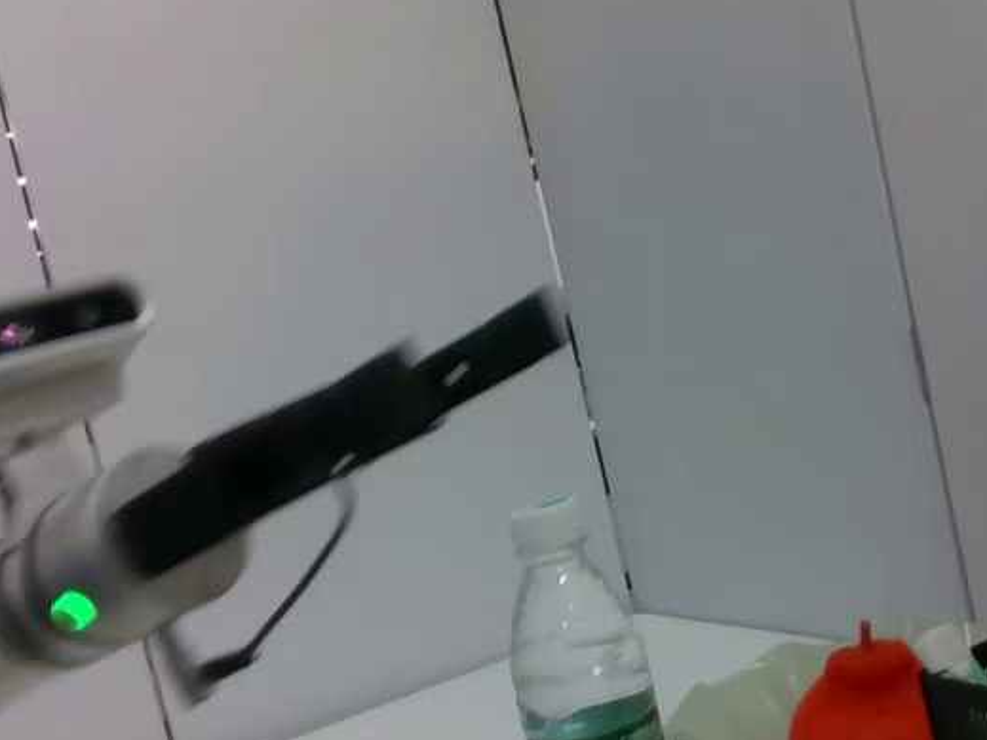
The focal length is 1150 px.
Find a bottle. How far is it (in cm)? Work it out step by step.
Pixel: (579, 666)
Endpoints: (521, 720), (653, 692)
Size in the image = √((653 − 521)² + (720 − 692)²) = 135 px
Physical size ≈ 5.9 cm
Depth = focal length × physical size / size in the image = 1150 × 5.9 / 135 = 50.3 cm
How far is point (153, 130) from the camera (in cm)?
86.1
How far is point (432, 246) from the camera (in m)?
0.968
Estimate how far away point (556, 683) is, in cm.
49.0
